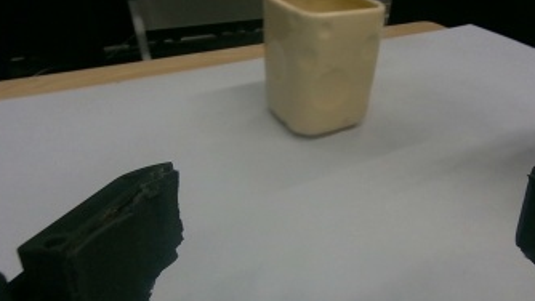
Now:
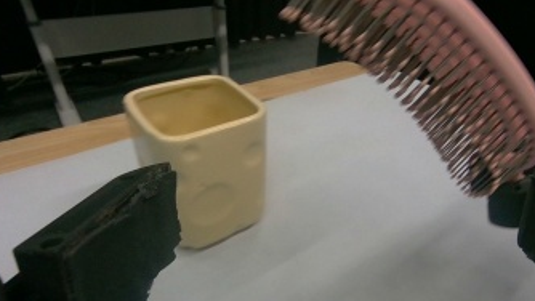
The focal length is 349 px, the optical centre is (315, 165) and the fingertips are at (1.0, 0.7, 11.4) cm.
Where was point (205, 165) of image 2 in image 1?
[333, 46]
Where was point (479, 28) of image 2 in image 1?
out of view
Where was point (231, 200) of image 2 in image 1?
[345, 91]
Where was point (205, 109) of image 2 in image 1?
[332, 6]
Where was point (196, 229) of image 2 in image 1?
[314, 113]
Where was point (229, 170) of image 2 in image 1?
[349, 58]
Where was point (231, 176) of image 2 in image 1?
[349, 65]
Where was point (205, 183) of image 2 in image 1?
[330, 65]
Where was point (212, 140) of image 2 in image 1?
[343, 21]
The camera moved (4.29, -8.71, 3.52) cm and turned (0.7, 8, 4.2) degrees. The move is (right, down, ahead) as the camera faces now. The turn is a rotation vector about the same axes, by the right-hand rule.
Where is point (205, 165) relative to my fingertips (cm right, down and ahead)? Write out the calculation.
In image 1: (333, 46)
Lens distortion: small
Without the rotation = (333, 46) rotated by (-0.7, -8, -4.2) degrees = (276, 51)
Disparity in y = 51 - 165 = -114 px
Pixels from centre = 51 - 165 = -114 px
Depth = (focal length · move down - pixels from centre · move ahead) / disparity = (349 · (-8.71) - (-114) · 3.52) / (-114) = (-3039.79 - (-401.28)) / (-114) = -2638.51 / (-114) = 23.1 cm
Right of the camera = (x - centre x) · depth / focal length = (205 - 315) · 23.1 / 349 = -7.3 cm
Down from the camera = (y - centre y) · depth / focal length = (165 - 165) · 23.1 / 349 = 0.0 cm
Offset = (right, down, depth) - fingertips = (-7.3, 0.0, 23.1) - (1.0, 0.7, 11.4) = (-8.3, -0.7, 11.7) cm
Would the fingertips close on that exact spot? no
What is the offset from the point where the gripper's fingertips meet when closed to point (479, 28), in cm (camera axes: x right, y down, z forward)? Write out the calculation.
In image 1: out of view, so can't triangulate
Depth ≈ 10.5 cm
Right of the camera = (x - centre x) · depth / focal length = (479 - 315) · 10.5 / 349 = 4.9 cm
Down from the camera = (y - centre y) · depth / focal length = (28 - 165) · 10.5 / 349 = -4.1 cm
Offset = (right, down, depth) - fingertips = (4.9, -4.1, 10.5) - (1.0, 0.7, 11.4) = (3.9, -4.8, -0.9) cm
Would the fingertips close on that exact spot? no
